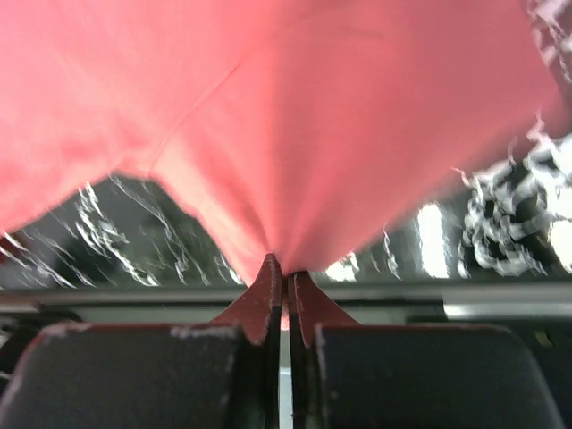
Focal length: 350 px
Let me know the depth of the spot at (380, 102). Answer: Approximately 184mm.
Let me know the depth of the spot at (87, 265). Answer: Approximately 370mm.
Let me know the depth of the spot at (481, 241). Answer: Approximately 235mm.
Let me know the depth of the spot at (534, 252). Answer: Approximately 232mm.
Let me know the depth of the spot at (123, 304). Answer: Approximately 414mm.
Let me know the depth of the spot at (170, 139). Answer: Approximately 221mm.
